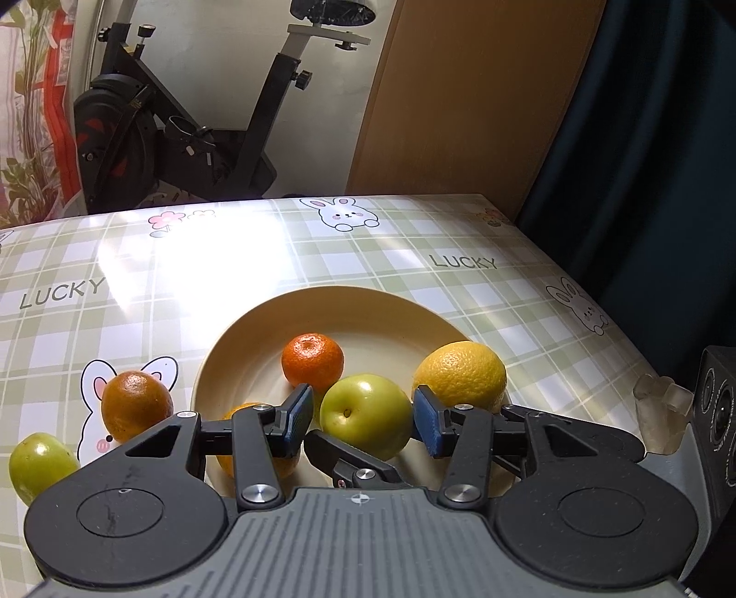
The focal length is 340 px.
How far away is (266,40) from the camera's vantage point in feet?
2.760

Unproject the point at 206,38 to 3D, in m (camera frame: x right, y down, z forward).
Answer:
(-0.524, -0.928, 0.808)

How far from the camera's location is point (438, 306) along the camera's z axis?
0.989ft

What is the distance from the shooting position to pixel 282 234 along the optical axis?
13.02 inches

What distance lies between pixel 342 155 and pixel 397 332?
110.2 centimetres

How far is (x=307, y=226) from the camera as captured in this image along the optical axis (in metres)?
0.349

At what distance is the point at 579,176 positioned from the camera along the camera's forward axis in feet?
1.469

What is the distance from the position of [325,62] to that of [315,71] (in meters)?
0.049

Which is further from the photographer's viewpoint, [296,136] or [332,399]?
[296,136]

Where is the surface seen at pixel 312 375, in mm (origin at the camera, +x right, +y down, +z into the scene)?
(-27, 37, 191)

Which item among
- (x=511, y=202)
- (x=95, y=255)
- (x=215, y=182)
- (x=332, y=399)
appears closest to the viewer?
(x=332, y=399)

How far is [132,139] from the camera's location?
2.536 feet

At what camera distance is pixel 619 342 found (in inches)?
13.15

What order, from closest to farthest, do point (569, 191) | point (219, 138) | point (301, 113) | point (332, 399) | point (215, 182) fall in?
1. point (332, 399)
2. point (569, 191)
3. point (219, 138)
4. point (215, 182)
5. point (301, 113)

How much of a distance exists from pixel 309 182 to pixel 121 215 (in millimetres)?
1033

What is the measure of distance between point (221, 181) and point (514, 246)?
0.811 m

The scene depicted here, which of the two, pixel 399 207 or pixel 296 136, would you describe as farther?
pixel 296 136

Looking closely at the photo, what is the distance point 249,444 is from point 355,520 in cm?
3.9

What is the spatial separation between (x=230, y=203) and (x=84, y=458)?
11.88 inches

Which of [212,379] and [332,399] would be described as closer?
[332,399]

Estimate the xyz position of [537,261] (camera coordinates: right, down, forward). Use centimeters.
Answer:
(23.9, -6.5, 41.8)

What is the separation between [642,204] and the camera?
0.350 m

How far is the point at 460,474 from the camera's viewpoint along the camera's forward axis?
0.219ft
